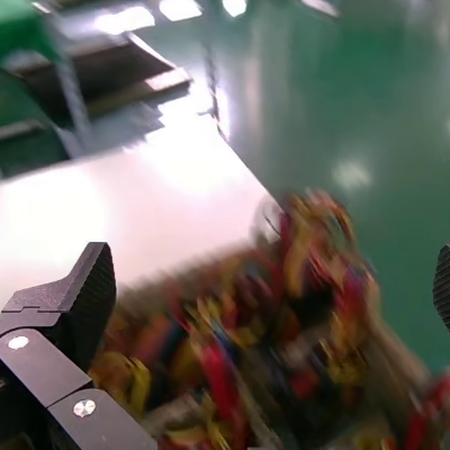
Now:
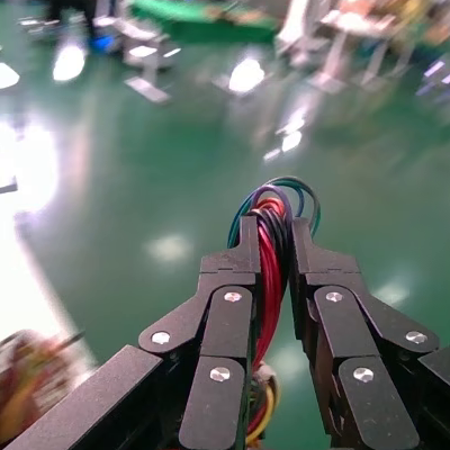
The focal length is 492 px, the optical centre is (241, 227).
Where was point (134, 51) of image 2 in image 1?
out of view
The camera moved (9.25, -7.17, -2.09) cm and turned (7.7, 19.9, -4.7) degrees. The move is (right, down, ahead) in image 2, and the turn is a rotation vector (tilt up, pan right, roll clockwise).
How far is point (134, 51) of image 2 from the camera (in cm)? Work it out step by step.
Match in image 1: out of view, so can't triangulate
Depth by eye ≈ 410.1 cm
